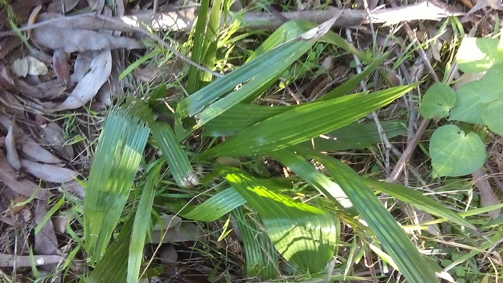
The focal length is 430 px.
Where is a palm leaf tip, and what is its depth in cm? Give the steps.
Pixel: (112, 176)
Edge pixels: (92, 258), (130, 110)
Size in pixels = sqrt((130 - 92)^2 + (258 - 110)^2) = 153 px
Physical size ≈ 17.9 cm
Distance from the camera = focal length * physical size / size in pixels = 430 * 17.9 / 153 = 50.3 cm
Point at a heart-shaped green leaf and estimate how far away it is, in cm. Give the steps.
Pixel: (455, 151)
Edge pixels: (429, 146), (485, 157)
Size in pixels = sqrt((485 - 429)^2 + (157 - 146)^2) = 57 px
Physical size ≈ 7.8 cm
Distance from the camera = focal length * physical size / size in pixels = 430 * 7.8 / 57 = 58.8 cm
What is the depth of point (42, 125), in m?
0.64
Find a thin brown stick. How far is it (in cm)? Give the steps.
Pixel: (161, 44)
Edge pixels: (97, 14), (223, 76)
Size in pixels = sqrt((223 - 97)^2 + (76 - 14)^2) = 140 px
Physical size ≈ 18.5 cm
Distance from the camera = focal length * physical size / size in pixels = 430 * 18.5 / 140 = 56.8 cm
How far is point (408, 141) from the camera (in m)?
0.64
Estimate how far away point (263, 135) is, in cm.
52.7
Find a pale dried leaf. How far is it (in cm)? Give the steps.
Pixel: (80, 39)
Edge pixels: (32, 35), (142, 45)
Size in pixels = sqrt((142 - 32)^2 + (45 - 35)^2) = 110 px
Physical size ≈ 16.1 cm
Distance from the camera = focal length * physical size / size in pixels = 430 * 16.1 / 110 = 62.9 cm
